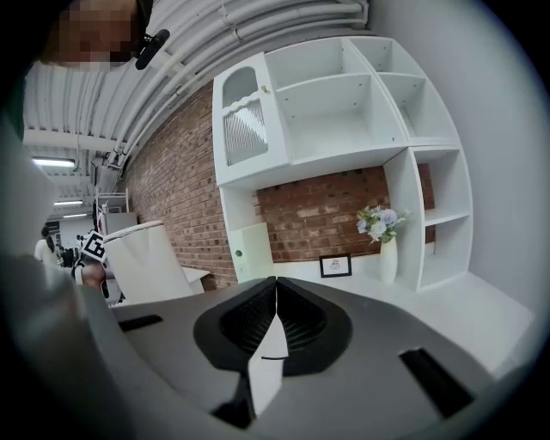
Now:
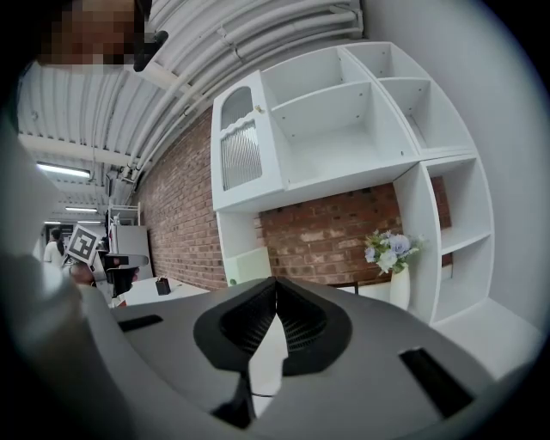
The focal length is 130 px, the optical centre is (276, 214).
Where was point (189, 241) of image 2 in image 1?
[183, 223]
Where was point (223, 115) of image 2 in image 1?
[224, 94]
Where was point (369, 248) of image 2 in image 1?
[360, 221]
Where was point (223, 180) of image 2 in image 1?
[227, 156]
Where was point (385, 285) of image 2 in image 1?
[375, 256]
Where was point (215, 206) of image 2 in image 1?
[218, 182]
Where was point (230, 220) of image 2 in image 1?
[233, 195]
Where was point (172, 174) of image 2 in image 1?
[162, 156]
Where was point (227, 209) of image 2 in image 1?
[230, 184]
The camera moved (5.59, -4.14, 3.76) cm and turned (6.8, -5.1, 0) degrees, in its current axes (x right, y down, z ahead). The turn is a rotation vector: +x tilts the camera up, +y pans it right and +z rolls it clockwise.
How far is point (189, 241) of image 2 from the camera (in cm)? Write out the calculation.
Match in image 1: (183, 223)
Lens distortion: too large to triangulate
Estimated depth ≈ 111.5 cm
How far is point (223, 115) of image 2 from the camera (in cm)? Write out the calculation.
Match in image 1: (224, 94)
Lens distortion: too large to triangulate
Estimated depth ≈ 52.2 cm
